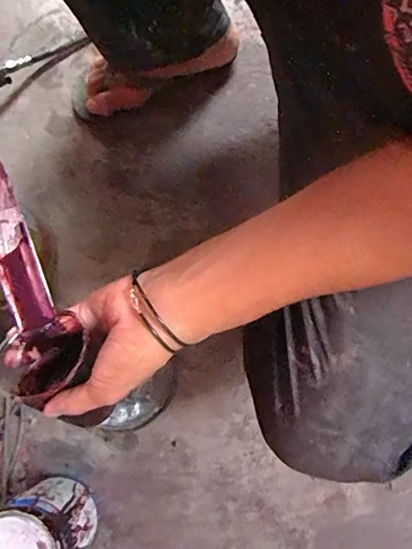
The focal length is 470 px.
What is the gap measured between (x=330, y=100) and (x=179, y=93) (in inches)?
14.51

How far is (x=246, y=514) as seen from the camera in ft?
2.00

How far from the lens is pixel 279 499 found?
0.61m

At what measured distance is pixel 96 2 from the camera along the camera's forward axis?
568 mm

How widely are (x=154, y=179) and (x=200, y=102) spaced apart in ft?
0.46

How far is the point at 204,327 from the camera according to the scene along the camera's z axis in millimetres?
346

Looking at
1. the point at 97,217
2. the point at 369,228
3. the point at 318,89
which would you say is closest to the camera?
the point at 369,228

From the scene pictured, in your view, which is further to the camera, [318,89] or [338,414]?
[318,89]

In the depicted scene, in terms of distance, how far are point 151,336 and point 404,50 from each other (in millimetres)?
244

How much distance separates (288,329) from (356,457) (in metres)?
0.10

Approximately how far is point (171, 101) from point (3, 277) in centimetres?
43.9

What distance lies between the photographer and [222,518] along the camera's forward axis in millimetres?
610

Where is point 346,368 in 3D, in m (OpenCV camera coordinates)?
(0.102, 0.068, 0.343)

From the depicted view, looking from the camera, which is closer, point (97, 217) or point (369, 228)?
point (369, 228)

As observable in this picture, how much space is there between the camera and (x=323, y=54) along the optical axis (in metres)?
0.39

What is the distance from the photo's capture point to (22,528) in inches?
19.45

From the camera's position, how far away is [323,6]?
0.37 meters

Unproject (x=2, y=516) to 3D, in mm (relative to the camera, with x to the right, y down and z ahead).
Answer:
(-205, 245, 499)

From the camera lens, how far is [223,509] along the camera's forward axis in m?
0.61

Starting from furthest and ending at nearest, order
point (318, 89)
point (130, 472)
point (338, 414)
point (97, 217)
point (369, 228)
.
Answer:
point (97, 217), point (130, 472), point (318, 89), point (338, 414), point (369, 228)

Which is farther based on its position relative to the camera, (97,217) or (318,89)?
(97,217)

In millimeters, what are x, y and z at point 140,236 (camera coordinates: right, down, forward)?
(-95, -56, 700)

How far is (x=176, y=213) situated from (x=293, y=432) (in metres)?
0.42
